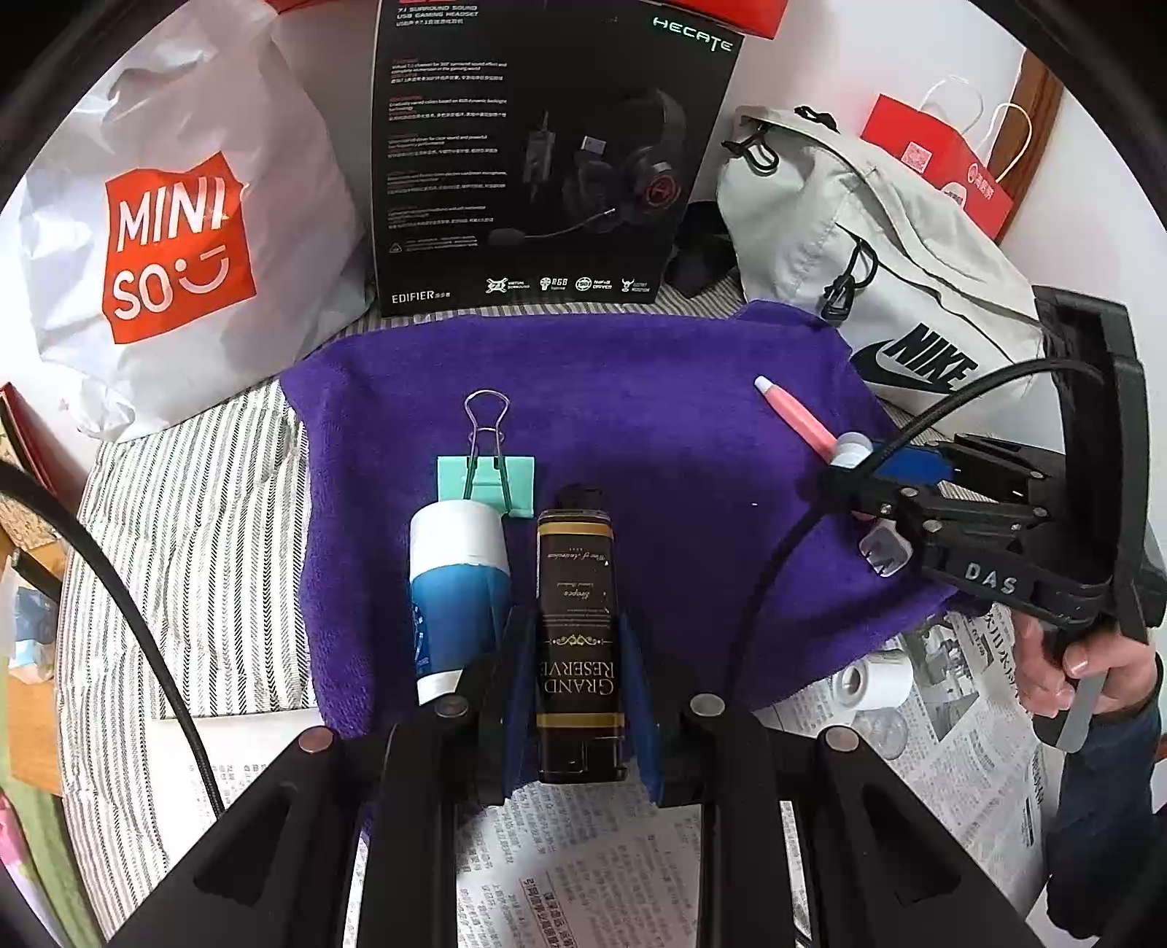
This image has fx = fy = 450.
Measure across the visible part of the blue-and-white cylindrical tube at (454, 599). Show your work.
Real size ≈ 3.4 cm
Opposite edges: (410, 603), (511, 594)
Size in pixels = √((511 - 410)² + (603 - 594)²) = 101 px
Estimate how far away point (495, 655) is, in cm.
9.7
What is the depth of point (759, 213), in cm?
27.2
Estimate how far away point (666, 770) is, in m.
0.066
